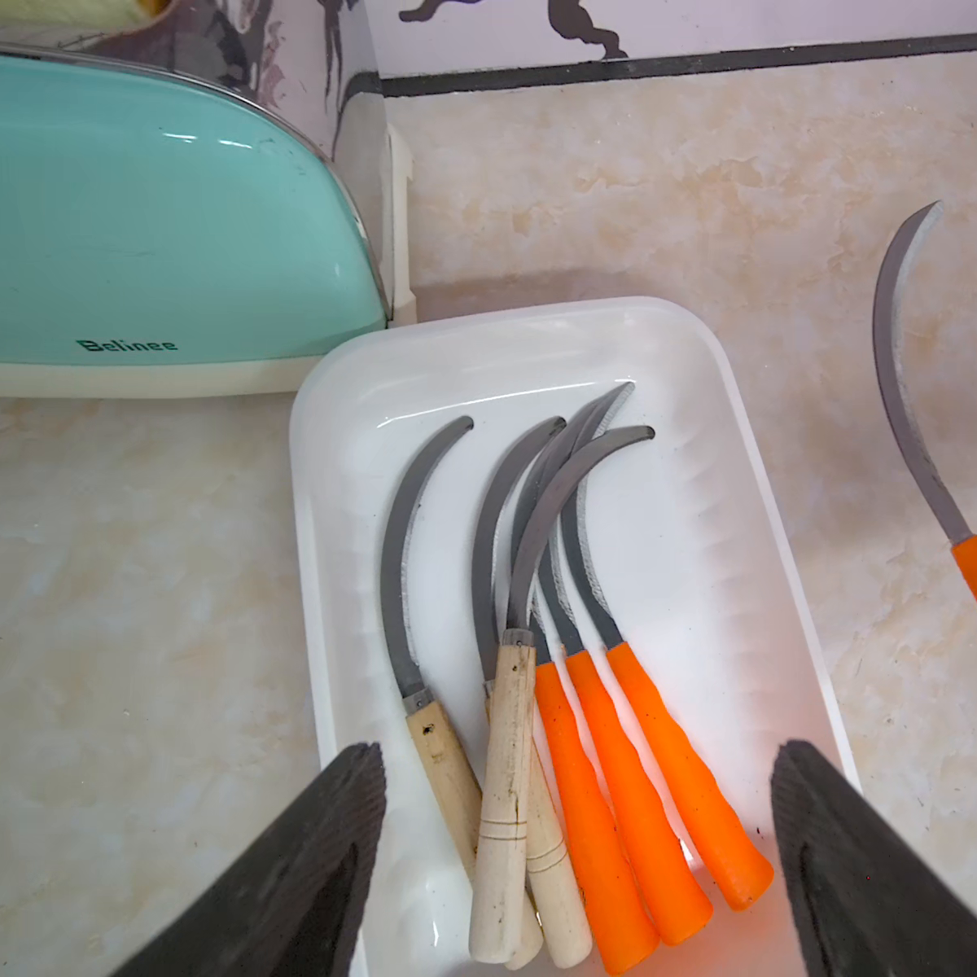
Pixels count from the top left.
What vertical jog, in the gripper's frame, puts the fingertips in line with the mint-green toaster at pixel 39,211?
up: 76 mm
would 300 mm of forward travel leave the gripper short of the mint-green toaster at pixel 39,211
no
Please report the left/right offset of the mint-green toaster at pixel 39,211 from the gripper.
left: 194 mm
